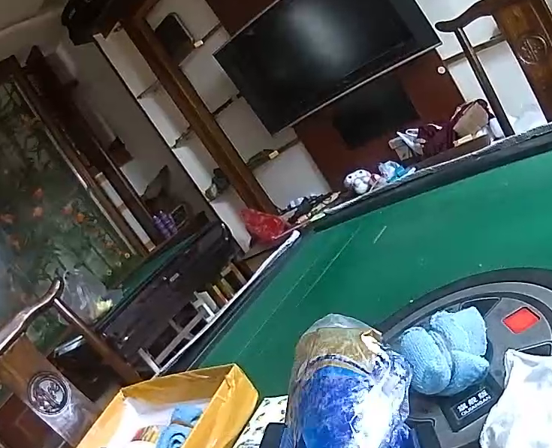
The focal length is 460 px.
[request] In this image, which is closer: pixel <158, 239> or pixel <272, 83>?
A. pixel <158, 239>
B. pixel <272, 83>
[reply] B. pixel <272, 83>
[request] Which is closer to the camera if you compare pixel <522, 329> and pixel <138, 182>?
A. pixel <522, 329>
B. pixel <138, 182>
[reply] A. pixel <522, 329>
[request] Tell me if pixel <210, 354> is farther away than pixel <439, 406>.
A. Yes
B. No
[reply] A. Yes
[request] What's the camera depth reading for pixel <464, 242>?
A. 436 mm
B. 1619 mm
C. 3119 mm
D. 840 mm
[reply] A. 436 mm
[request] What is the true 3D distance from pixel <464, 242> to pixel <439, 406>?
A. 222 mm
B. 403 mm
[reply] A. 222 mm
